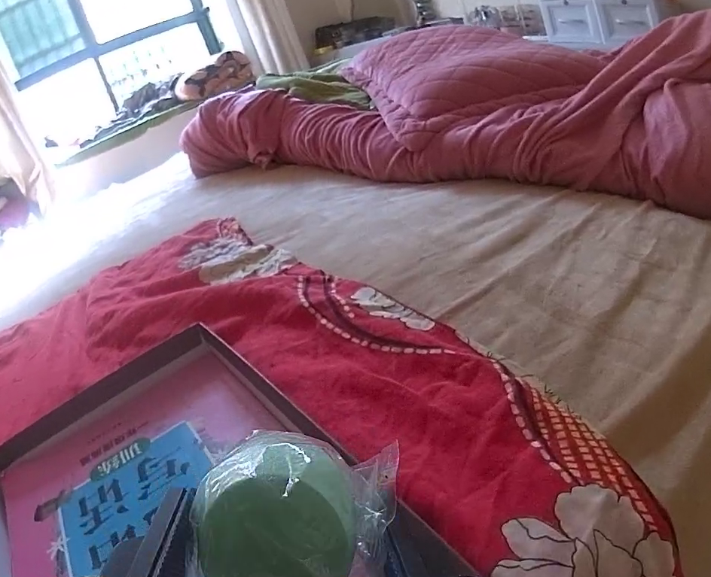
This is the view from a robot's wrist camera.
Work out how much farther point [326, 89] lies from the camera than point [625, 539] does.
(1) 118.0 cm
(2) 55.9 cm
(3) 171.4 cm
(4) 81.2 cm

(4)

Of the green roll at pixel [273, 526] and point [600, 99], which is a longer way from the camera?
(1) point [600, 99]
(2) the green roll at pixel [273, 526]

(1)

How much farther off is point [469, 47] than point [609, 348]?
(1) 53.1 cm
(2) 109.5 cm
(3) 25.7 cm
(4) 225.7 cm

(1)

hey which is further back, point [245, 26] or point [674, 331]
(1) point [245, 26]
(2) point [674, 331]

(1)

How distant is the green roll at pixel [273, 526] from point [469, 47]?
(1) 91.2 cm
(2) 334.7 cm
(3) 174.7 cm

(1)

